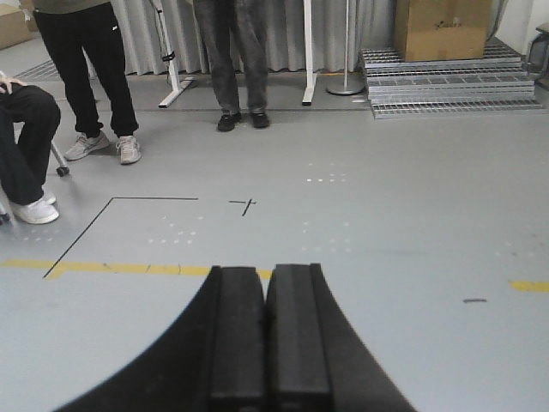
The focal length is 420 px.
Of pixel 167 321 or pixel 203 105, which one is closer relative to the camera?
pixel 167 321

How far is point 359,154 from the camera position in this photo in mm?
2191

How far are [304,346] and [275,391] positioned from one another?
0.013 metres

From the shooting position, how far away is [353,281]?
1.398 metres

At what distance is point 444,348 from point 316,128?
5.182 ft

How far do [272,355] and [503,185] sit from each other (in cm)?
201.1

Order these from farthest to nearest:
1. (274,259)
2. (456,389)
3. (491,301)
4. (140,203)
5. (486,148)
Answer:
(486,148), (140,203), (274,259), (491,301), (456,389)

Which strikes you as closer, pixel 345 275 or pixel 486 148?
pixel 345 275

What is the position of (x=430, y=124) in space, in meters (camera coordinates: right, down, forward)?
(0.952, -0.357, 2.440)

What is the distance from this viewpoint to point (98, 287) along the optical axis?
1473 mm

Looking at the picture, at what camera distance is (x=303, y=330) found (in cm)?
9.9

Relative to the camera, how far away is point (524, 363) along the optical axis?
1.095 m

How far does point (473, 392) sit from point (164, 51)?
9.576 feet

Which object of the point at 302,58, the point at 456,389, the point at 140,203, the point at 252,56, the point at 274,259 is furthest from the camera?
the point at 302,58

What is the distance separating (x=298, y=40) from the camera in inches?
132.87

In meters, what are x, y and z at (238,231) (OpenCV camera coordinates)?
(-0.104, 0.179, 1.689)

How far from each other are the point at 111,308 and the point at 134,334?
6.07 inches

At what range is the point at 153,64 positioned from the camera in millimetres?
3714

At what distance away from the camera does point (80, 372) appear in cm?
118.0

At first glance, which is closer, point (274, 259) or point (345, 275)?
point (345, 275)

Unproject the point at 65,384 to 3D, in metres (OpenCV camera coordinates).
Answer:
(-0.534, 0.536, 1.150)

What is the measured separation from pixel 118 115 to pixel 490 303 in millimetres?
1908

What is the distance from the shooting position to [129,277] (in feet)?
4.923
